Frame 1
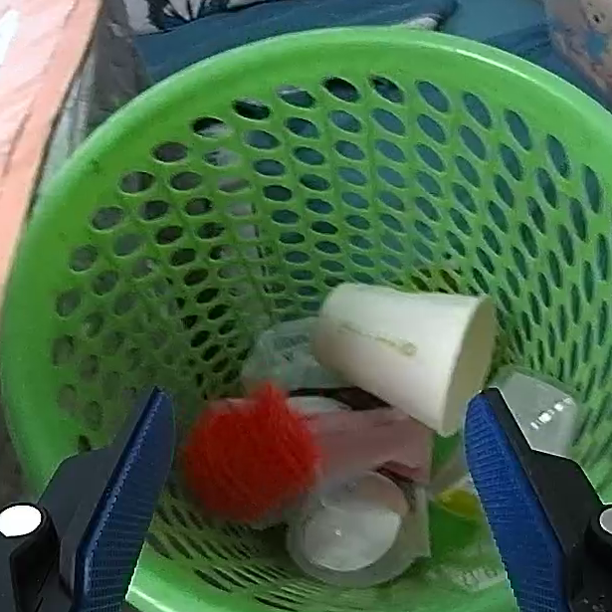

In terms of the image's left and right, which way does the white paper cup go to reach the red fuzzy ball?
left
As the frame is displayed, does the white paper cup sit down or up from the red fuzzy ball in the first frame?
up
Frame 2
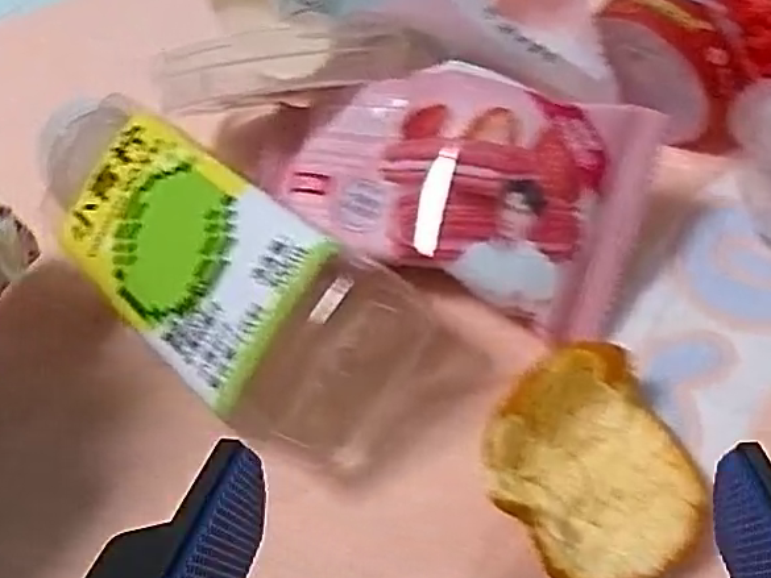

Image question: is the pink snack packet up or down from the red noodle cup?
down
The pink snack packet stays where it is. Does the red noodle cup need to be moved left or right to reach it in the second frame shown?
left
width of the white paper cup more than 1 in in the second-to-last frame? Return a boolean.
True
